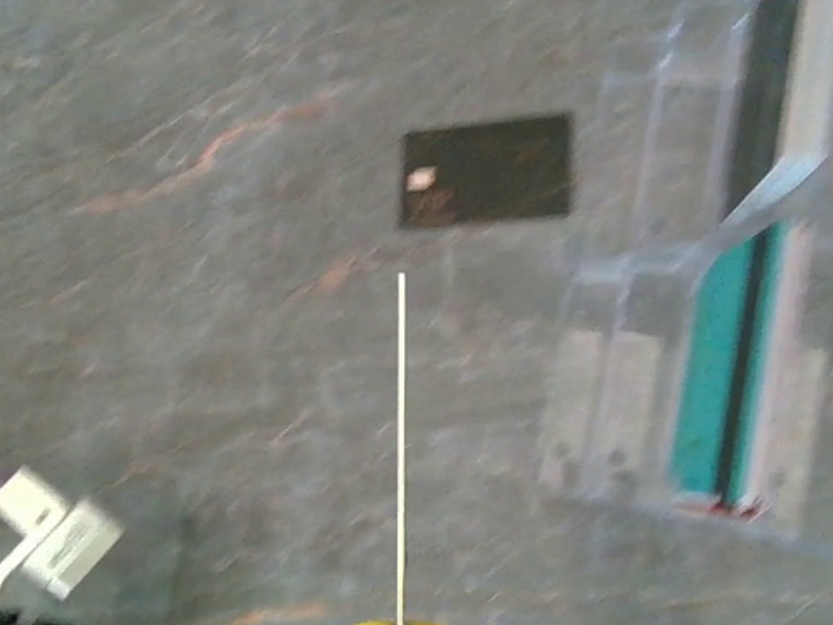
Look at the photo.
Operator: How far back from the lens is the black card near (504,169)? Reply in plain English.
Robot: Looking through the camera, the black card near (504,169) is about 33.2 centimeters away.
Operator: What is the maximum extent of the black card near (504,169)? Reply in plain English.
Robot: The real-world length of the black card near (504,169) comes to approximately 8.4 centimeters.
